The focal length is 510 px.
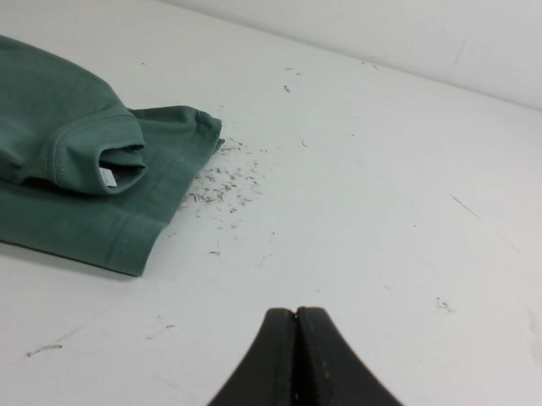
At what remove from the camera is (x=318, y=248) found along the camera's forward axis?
39.2 cm

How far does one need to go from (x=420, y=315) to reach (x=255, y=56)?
1.569ft

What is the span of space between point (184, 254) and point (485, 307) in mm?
224

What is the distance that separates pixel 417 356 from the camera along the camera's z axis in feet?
1.06

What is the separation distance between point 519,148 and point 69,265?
21.80 inches

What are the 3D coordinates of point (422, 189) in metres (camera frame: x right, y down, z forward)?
(0.150, -0.013, 0.505)

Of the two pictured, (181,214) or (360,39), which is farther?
(360,39)

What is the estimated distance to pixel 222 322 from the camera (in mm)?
312

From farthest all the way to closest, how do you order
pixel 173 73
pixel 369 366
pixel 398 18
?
pixel 398 18 → pixel 173 73 → pixel 369 366

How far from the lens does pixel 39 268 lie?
31.8 cm

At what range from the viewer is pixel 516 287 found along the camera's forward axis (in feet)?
1.33

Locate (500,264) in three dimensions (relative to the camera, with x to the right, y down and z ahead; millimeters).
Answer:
(192, 52, 426)

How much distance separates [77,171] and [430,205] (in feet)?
1.04

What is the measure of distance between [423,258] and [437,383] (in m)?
0.12

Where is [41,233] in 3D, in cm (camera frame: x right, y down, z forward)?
(-14.0, 1.9, 31.7)

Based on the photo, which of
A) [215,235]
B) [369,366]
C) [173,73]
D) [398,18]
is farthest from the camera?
[398,18]

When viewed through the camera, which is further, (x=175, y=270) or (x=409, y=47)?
(x=409, y=47)

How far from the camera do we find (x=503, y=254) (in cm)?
44.1

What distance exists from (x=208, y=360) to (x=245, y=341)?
27mm

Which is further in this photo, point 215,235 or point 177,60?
point 177,60

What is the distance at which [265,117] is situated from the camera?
0.56 m

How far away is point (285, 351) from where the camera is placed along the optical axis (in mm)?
93

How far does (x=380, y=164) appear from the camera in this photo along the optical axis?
53.0 centimetres
